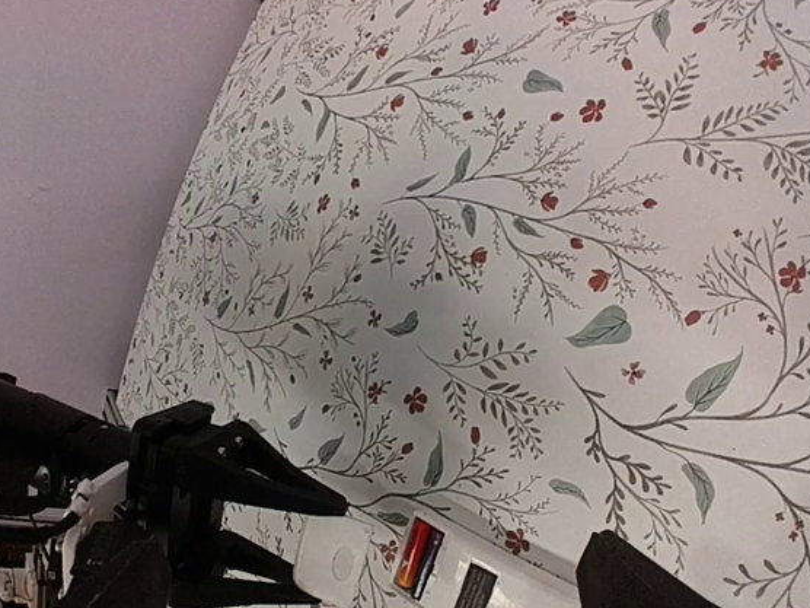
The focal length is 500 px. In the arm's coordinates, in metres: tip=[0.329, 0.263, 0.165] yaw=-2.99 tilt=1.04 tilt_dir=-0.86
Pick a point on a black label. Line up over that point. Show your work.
Black label: at (478, 583)
Spot straight below the gripper: (600, 518)
Error right in the image ≈ -0.061 m
Error up in the image ≈ -0.027 m
Image right, in the arm's axes = (cos(yaw), sin(yaw)) = (cos(-2.99), sin(-2.99)) = (-0.989, -0.151)
Image up, in the arm's axes = (-sin(yaw), cos(yaw)) = (0.151, -0.989)
Move = error right × image right + error up × image up = -0.061 × (-0.989, -0.151) + (-0.027) × (0.151, -0.989) = (0.056, 0.036) m
Target = tip + move = (0.329, 0.263) + (0.056, 0.036) = (0.385, 0.299) m
Length of the move = √(0.056² + 0.036²) = 0.067 m
Lined up already (within 0.02 m)? 0.067 ≥ 0.02, so no
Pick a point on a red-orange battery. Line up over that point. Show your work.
Red-orange battery: at (408, 573)
Spot straight below the gripper: (600, 518)
Error right in the image ≈ -0.108 m
Error up in the image ≈ -0.025 m
Image right, in the arm's axes = (cos(yaw), sin(yaw)) = (cos(-2.99), sin(-2.99)) = (-0.989, -0.151)
Image up, in the arm's axes = (-sin(yaw), cos(yaw)) = (0.151, -0.989)
Move = error right × image right + error up × image up = -0.108 × (-0.989, -0.151) + (-0.025) × (0.151, -0.989) = (0.103, 0.041) m
Target = tip + move = (0.329, 0.263) + (0.103, 0.041) = (0.432, 0.304) m
Length of the move = √(0.103² + 0.041²) = 0.111 m
Lined up already (within 0.02 m)? 0.111 ≥ 0.02, so no
